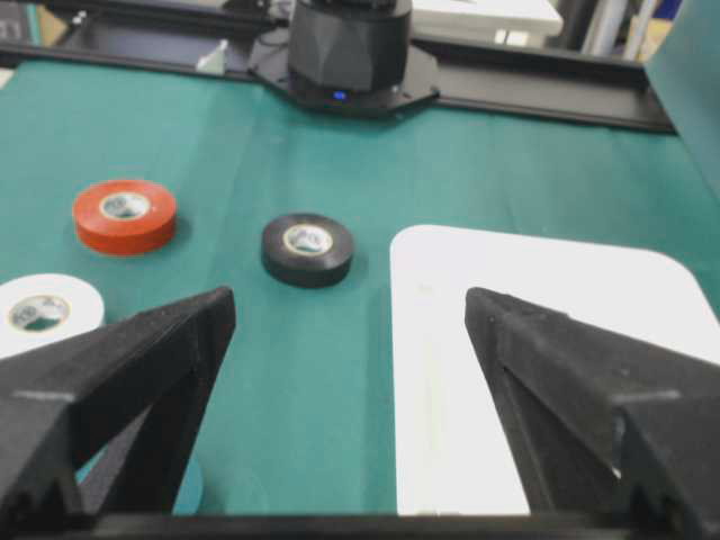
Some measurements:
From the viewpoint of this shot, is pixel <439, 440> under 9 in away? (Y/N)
N
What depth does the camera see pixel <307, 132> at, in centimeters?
roughly 71.5 cm
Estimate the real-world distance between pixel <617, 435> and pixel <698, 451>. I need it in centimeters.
roughly 1.0 cm
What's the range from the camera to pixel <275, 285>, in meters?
roughly 0.527 m
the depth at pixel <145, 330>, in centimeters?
roughly 11.8 cm
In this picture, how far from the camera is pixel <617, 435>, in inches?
roughly 3.4 in
